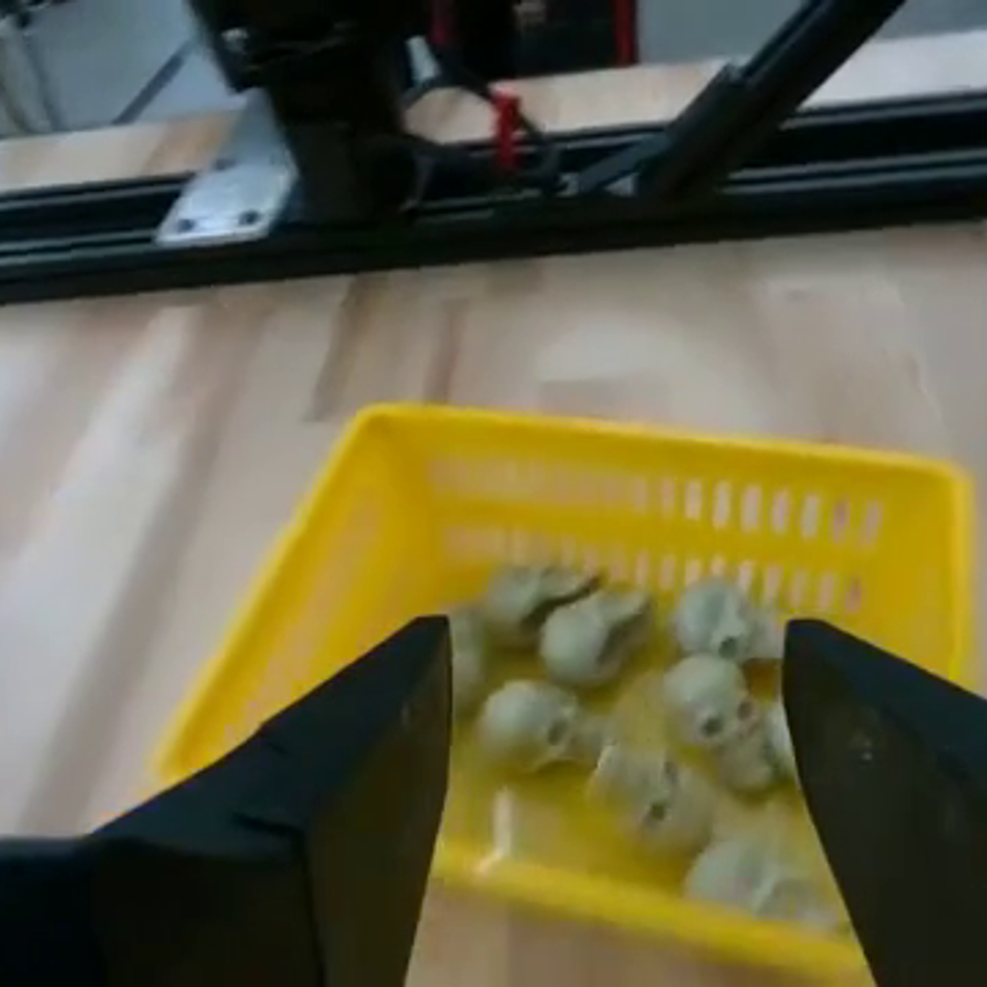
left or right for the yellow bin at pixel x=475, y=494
left
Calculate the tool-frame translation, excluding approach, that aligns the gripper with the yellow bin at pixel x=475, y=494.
left 1.1 in / down 1.0 in
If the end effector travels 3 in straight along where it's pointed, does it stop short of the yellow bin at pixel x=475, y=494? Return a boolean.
true
